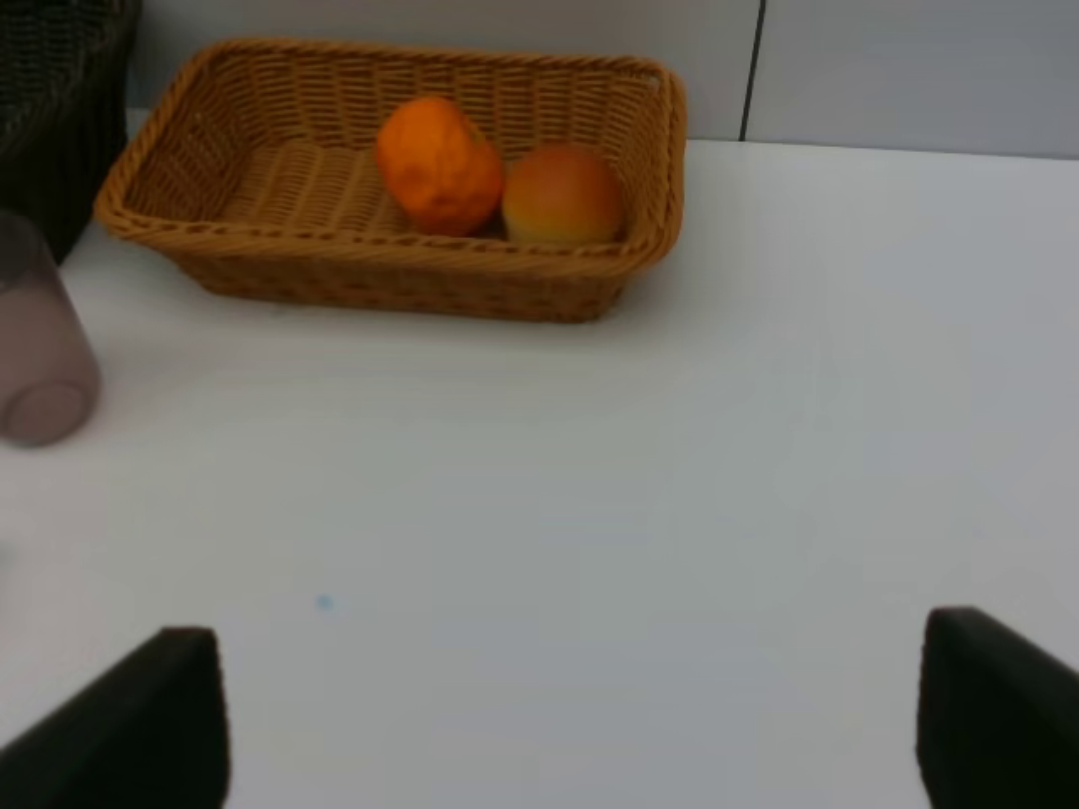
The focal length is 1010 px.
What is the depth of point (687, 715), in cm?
39.3
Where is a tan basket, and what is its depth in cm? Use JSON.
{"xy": [405, 280], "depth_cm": 51.6}
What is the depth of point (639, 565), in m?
0.440
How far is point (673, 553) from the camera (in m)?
0.443
